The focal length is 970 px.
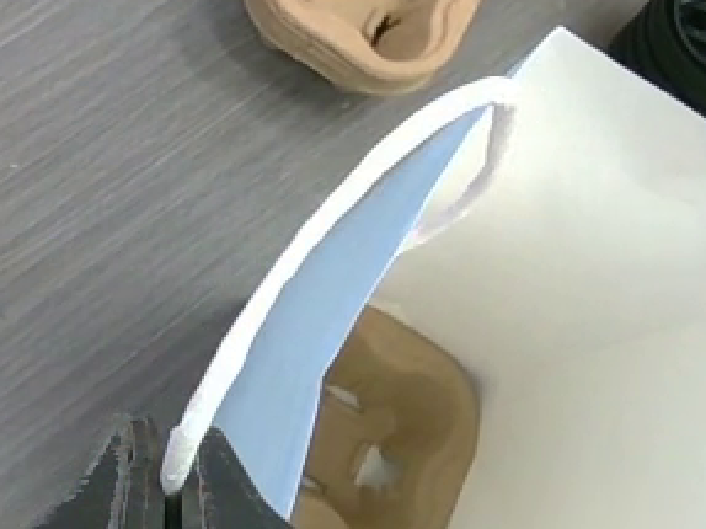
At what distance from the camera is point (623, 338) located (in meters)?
0.345

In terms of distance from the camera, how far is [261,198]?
0.484 m

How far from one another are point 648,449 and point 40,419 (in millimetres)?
249

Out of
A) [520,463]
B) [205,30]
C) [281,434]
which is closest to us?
[281,434]

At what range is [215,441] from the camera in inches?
5.08

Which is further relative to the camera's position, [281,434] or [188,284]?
[188,284]

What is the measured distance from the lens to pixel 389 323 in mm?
442

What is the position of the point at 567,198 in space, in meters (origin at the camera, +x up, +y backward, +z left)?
(0.019, -0.299, -0.061)

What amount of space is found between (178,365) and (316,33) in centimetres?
16.4

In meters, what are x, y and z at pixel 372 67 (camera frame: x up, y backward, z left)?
(0.088, -0.450, -0.007)

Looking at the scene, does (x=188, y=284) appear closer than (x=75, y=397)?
No

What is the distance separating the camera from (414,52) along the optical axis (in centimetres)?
47.2

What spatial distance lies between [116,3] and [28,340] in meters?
0.179

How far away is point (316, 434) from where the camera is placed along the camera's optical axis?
44.9 centimetres

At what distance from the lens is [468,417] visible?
1.446 ft

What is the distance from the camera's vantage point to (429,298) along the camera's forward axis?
0.420 metres

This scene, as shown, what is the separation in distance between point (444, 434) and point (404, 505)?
0.119ft

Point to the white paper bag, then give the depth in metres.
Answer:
(680, 343), 0.319 metres
